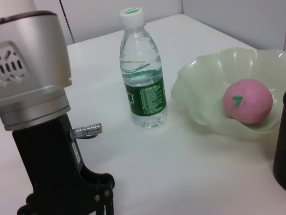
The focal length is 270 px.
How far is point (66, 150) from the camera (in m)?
0.238
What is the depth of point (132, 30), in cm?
35.2
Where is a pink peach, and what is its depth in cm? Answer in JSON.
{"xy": [248, 100], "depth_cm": 37.1}
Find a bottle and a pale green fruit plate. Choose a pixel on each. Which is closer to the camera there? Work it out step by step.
Bottle: at (143, 72), depth ≈ 37.2 cm
Pale green fruit plate: at (196, 72), depth ≈ 46.3 cm
Comparison: 37.2 < 46.3
Closer: bottle
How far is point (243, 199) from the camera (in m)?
0.307
